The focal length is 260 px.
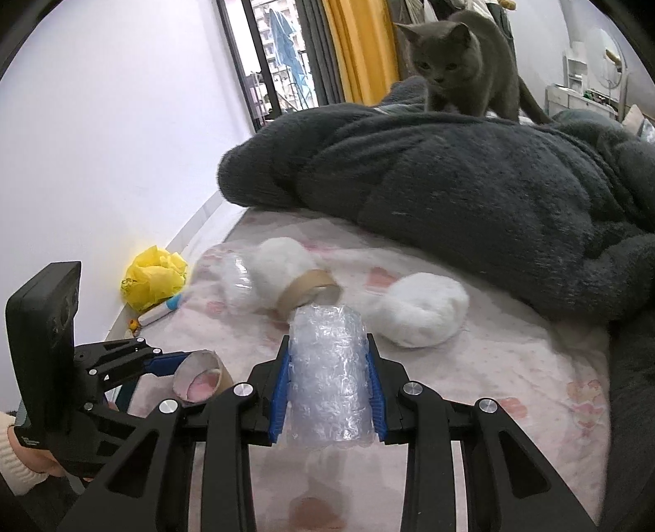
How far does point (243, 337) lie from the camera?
0.209 metres

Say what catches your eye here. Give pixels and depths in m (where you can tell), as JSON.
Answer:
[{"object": "heaped dark grey blanket", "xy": [473, 182], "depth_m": 0.188}, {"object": "yellow bag", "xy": [151, 277], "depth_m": 0.879}, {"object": "grey cat", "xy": [457, 57]}]

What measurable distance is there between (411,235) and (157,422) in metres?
0.252

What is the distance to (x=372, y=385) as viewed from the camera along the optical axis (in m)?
0.083

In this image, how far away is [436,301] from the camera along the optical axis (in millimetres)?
165

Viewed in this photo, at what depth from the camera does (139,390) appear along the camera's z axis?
0.186 meters

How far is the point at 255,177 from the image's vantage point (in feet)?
1.095

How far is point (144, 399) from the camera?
175 millimetres

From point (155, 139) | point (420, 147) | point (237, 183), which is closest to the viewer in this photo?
point (420, 147)

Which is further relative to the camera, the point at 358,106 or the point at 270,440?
the point at 358,106

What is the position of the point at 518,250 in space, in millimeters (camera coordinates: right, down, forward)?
(158, -14, 167)

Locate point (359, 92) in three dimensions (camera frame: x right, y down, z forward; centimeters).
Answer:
(22.6, -123.3, 149.9)

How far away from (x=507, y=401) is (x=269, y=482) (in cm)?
16.6

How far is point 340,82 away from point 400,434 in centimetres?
191.9

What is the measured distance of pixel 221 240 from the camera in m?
1.252

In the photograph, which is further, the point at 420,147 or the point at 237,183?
the point at 237,183

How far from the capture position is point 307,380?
8.3 cm
